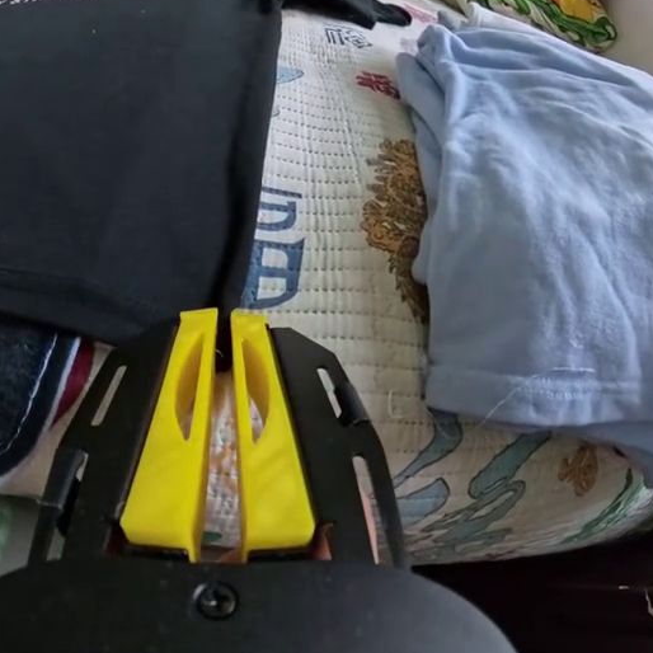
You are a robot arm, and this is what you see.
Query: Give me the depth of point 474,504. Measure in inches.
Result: I'd estimate 15.1 inches.
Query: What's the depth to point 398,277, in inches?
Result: Its depth is about 16.2 inches.
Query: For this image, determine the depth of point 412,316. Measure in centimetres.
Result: 39.8 centimetres, roughly.
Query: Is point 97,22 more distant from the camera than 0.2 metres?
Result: Yes.
